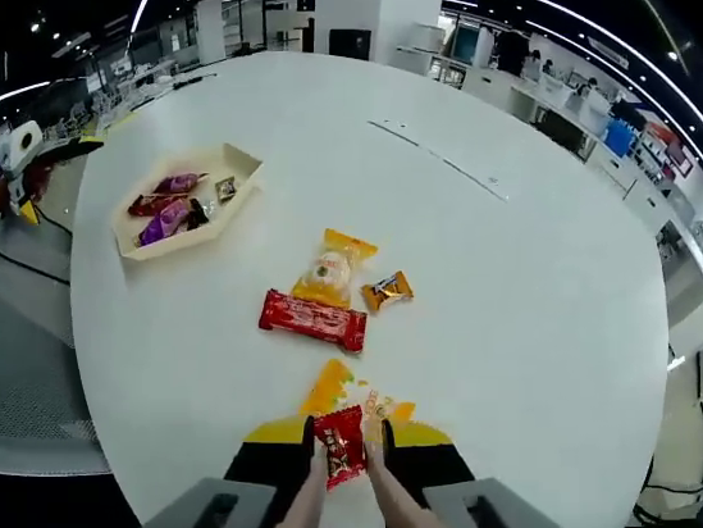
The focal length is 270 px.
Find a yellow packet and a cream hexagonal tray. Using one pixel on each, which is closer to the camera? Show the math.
Yellow packet: pixel (324, 283), depth ≈ 22.4 cm
Cream hexagonal tray: pixel (224, 162), depth ≈ 32.7 cm
Comparison: 22.4 < 32.7
Closer: yellow packet
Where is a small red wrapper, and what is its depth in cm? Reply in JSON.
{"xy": [336, 431], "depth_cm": 12.7}
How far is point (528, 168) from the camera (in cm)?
41.5
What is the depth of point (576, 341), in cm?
22.4
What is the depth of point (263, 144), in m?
0.373
